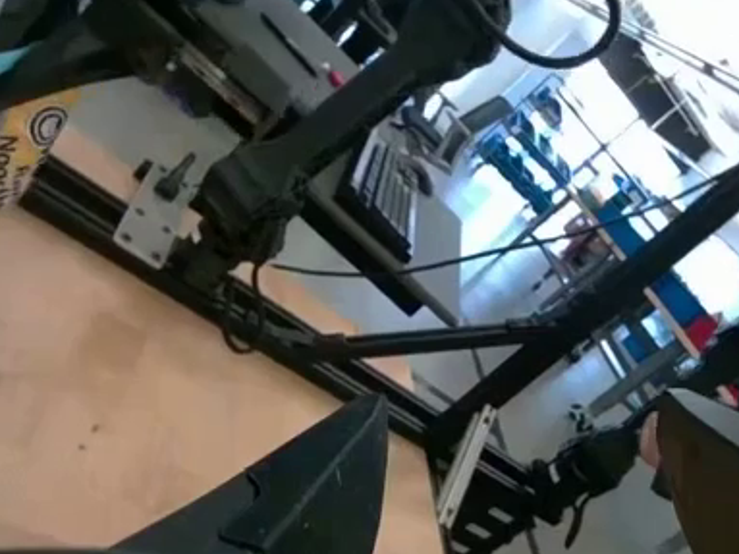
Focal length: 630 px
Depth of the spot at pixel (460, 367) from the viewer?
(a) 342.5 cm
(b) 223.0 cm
a
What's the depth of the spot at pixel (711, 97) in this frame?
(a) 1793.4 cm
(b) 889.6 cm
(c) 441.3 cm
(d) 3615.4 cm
c
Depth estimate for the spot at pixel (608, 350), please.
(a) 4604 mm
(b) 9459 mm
a
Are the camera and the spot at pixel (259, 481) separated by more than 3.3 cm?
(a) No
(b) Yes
b
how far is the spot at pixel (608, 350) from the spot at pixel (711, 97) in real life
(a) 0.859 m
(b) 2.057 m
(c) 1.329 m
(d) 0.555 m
b
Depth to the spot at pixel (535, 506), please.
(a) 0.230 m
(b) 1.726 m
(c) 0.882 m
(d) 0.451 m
c
